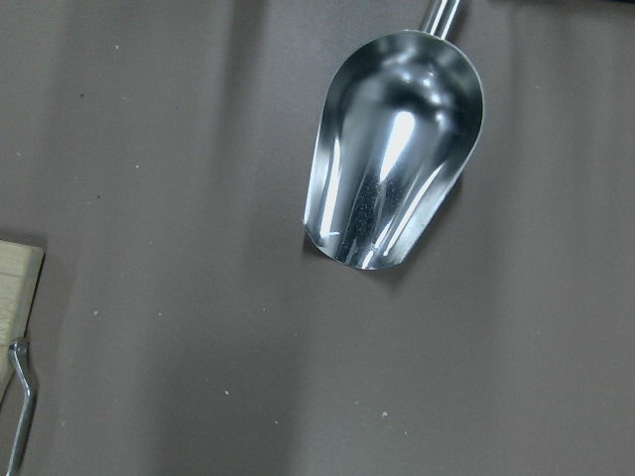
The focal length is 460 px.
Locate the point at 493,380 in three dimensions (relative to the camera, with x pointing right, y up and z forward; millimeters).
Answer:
(113, -93, 297)

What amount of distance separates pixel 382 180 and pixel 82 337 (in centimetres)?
22.3

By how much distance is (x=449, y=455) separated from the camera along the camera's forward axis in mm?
291

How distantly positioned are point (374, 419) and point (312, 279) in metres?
0.099

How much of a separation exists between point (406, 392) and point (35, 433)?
24.3cm

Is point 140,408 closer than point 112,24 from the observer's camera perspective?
Yes

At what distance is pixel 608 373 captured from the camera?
0.296 metres

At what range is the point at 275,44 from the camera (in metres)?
0.329

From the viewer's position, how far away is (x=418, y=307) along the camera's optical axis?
0.996 feet

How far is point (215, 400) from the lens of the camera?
0.298 meters

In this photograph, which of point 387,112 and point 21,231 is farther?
point 21,231

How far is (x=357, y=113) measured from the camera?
11.38 inches

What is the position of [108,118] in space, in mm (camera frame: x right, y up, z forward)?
(-148, 84, 324)

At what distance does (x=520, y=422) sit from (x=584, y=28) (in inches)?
10.92

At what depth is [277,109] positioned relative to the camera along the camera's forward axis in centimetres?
32.3

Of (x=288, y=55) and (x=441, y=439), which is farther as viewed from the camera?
(x=288, y=55)

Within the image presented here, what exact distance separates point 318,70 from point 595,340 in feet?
0.855

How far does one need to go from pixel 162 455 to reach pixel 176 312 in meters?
0.091

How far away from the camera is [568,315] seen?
0.987ft

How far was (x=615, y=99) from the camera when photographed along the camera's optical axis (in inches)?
12.56

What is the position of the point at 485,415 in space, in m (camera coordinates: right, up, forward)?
(0.107, -0.115, 0.294)
